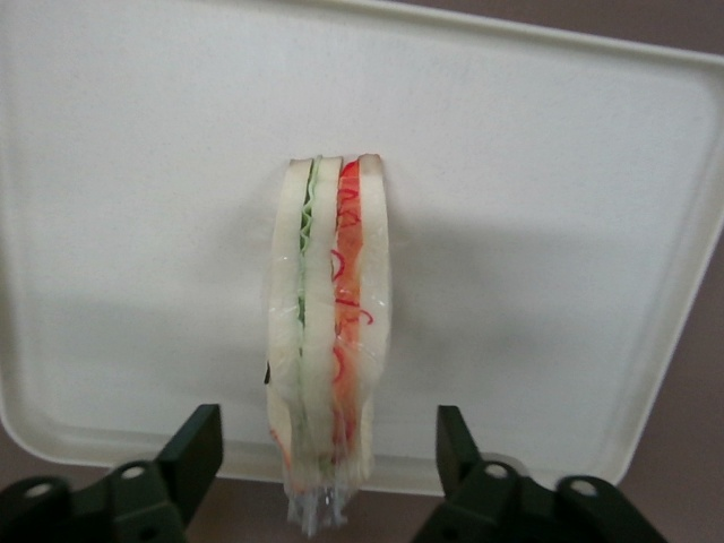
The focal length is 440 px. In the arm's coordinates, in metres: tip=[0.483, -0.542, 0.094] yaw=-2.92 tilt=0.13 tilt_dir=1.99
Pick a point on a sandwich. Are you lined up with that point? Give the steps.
Sandwich: at (328, 339)
Spot straight below the gripper: (332, 412)
Offset right in the image ≈ -0.001 m
Offset up in the image ≈ 0.027 m
Image right, in the arm's axes = (cos(yaw), sin(yaw)) = (cos(-2.92), sin(-2.92)) = (-0.976, -0.220)
Image up, in the arm's axes = (-sin(yaw), cos(yaw)) = (0.220, -0.976)
Move = offset right × image right + offset up × image up = -0.001 × (-0.976, -0.220) + 0.027 × (0.220, -0.976) = (0.007, -0.026) m
Goal = tip + move = (0.483, -0.542) + (0.007, -0.026) = (0.490, -0.568) m
Distance to move = √(0.007² + (-0.026)²) = 0.027 m
Lined up (within 0.02 m)? 0.027 ≥ 0.02, so no
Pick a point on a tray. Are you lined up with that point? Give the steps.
Tray: at (543, 170)
Spot straight below the gripper: (332, 412)
Offset right in the image ≈ 0.108 m
Offset up in the image ≈ 0.084 m
Image right, in the arm's axes = (cos(yaw), sin(yaw)) = (cos(-2.92), sin(-2.92)) = (-0.976, -0.220)
Image up, in the arm's axes = (-sin(yaw), cos(yaw)) = (0.220, -0.976)
Move = offset right × image right + offset up × image up = 0.108 × (-0.976, -0.220) + 0.084 × (0.220, -0.976) = (-0.087, -0.106) m
Goal = tip + move = (0.483, -0.542) + (-0.087, -0.106) = (0.396, -0.648) m
Distance to move = √((-0.087)² + (-0.106)²) = 0.137 m
Lined up (within 0.02 m)? 0.137 ≥ 0.02, so no
